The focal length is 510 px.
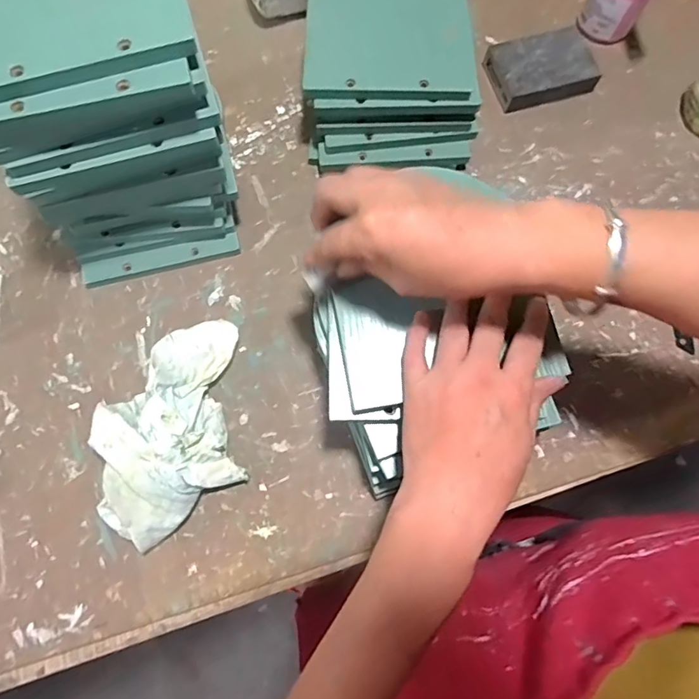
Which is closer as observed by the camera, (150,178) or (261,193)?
(150,178)

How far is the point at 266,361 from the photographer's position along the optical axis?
0.466 meters

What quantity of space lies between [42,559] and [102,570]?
5.1 cm

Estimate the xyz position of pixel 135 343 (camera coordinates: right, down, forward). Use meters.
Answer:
(-0.198, -0.006, 0.467)

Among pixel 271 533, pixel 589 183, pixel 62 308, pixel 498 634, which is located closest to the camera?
pixel 498 634

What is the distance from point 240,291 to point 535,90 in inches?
14.44

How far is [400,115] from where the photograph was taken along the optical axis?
470 mm

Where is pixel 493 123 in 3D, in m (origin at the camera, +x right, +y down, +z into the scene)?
(0.152, -0.240, 0.534)

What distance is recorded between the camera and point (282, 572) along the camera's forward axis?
0.420 m

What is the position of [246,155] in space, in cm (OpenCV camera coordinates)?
(-10.8, -20.3, 51.9)

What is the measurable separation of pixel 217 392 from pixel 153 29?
28.2cm

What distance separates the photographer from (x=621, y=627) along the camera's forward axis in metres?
0.196

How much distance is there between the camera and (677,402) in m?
0.464

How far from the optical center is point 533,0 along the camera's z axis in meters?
0.593

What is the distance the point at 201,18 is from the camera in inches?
22.27

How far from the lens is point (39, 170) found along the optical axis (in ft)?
1.116

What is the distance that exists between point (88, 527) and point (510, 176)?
1.672ft

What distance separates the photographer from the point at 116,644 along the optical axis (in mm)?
413

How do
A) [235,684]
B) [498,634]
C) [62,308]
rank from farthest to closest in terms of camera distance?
1. [235,684]
2. [62,308]
3. [498,634]

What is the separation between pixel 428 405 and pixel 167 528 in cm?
23.7

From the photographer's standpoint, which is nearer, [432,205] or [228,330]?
[432,205]

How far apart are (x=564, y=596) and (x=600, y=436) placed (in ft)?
0.837
